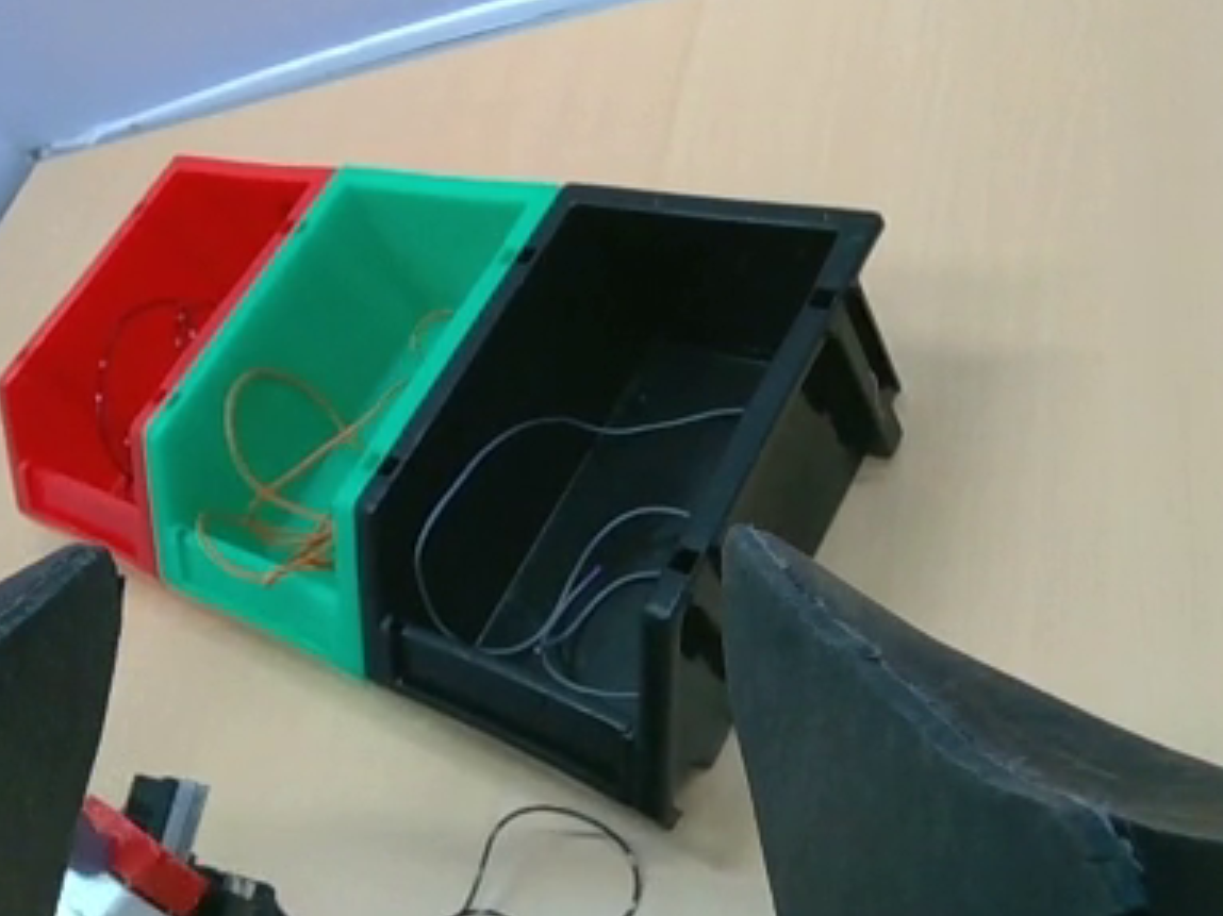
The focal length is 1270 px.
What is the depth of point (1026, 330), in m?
0.409
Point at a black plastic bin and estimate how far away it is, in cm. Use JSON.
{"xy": [649, 311], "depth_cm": 46.5}
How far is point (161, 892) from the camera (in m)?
0.248
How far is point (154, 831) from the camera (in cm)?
25.7
